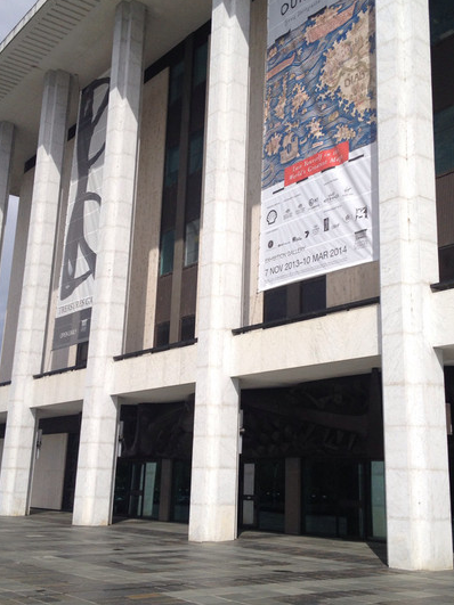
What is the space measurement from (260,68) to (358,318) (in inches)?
558

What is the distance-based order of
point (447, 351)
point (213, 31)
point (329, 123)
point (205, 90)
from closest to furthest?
point (447, 351) < point (329, 123) < point (213, 31) < point (205, 90)

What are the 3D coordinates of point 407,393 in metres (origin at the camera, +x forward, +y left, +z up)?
(16.09, -4.01, -2.02)

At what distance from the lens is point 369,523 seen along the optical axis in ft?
76.3

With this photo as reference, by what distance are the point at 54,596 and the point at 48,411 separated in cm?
2693

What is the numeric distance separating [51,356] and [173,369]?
1899 cm

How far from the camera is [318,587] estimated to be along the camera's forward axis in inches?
491

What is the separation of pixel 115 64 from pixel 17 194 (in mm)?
22786

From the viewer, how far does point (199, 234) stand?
1224 inches

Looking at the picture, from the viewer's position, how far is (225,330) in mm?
22928

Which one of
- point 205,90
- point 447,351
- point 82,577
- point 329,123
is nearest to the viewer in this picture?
point 82,577

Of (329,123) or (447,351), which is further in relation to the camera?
(329,123)

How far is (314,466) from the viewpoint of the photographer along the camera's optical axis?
83.9 feet

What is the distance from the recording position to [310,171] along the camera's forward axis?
846 inches

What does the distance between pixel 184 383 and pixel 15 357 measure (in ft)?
43.4

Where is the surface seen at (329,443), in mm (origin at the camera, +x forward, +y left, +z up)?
(23594, -3308, -4573)

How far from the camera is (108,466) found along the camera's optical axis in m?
27.7

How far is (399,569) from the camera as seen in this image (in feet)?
51.1

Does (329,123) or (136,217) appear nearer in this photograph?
(329,123)

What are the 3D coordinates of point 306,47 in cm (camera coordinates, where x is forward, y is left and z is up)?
(2289, -254, 817)

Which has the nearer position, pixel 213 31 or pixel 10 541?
pixel 10 541

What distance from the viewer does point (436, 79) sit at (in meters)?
21.9

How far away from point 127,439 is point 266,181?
12795 millimetres
